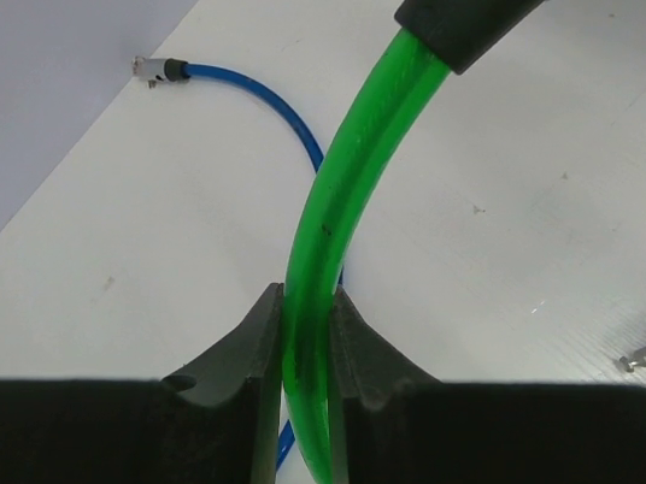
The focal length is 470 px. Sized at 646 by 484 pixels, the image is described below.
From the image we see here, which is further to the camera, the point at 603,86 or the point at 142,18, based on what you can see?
the point at 142,18

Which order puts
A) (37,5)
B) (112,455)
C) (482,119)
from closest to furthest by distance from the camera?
(112,455) → (482,119) → (37,5)

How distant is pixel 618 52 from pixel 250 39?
34.0 cm

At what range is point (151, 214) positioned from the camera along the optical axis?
475 millimetres

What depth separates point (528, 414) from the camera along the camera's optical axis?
0.109 feet

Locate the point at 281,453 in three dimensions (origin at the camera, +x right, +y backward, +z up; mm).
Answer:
(-30, -338, -153)

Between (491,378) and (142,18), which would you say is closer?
(491,378)

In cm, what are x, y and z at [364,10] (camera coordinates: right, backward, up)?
(3.9, -43.6, 21.9)

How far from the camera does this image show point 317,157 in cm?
39.9

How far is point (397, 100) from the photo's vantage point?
8.4 cm

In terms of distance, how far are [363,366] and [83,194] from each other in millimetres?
537

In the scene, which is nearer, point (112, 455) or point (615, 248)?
point (112, 455)

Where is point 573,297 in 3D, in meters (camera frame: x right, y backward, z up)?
(0.156, -0.293, -0.035)

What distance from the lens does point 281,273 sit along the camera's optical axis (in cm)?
38.9

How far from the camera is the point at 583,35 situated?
0.339 metres

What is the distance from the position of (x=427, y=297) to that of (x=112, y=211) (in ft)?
1.164

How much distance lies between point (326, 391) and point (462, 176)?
262 millimetres

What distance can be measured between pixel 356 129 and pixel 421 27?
21 mm

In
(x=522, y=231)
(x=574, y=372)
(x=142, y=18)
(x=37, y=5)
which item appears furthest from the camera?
(x=142, y=18)

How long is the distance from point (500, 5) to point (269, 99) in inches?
15.35

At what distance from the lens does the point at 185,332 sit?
41.3 centimetres

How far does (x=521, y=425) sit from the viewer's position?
0.033m

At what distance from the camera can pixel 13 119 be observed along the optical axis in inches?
19.94
